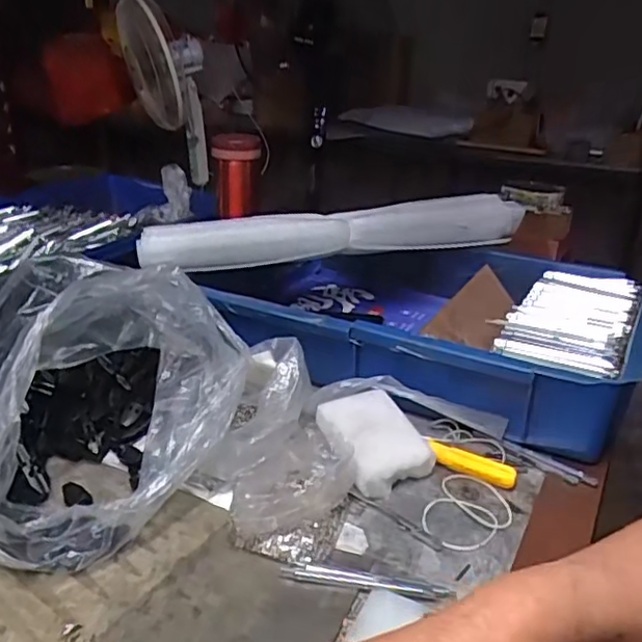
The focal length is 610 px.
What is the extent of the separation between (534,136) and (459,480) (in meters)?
1.409

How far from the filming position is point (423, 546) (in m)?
0.387

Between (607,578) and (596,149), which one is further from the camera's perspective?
(596,149)

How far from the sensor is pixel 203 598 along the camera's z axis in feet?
1.141

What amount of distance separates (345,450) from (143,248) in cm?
30.4

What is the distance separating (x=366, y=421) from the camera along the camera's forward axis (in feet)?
1.511

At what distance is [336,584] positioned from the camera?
0.356 m

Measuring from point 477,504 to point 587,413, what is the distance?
0.106 metres

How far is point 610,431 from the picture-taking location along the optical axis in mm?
450

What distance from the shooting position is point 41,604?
0.344 meters

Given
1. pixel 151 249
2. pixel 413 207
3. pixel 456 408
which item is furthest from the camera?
pixel 413 207

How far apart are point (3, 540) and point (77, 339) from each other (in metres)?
0.170

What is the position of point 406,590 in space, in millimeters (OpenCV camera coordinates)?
(49, 154, 351)

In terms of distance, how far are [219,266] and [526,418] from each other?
325mm

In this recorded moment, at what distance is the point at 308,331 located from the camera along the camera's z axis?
52.2 cm

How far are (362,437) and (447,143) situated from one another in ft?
5.047

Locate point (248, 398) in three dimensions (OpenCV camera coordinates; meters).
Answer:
(-0.062, 0.067, 0.530)

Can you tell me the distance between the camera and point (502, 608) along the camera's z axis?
0.235 meters

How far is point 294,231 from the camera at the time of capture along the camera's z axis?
62.1 cm

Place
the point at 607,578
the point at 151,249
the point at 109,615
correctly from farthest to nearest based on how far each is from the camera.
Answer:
1. the point at 151,249
2. the point at 109,615
3. the point at 607,578

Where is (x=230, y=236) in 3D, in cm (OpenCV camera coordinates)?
(-9.0, -8.4, 61.2)

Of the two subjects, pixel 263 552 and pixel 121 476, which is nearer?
pixel 263 552
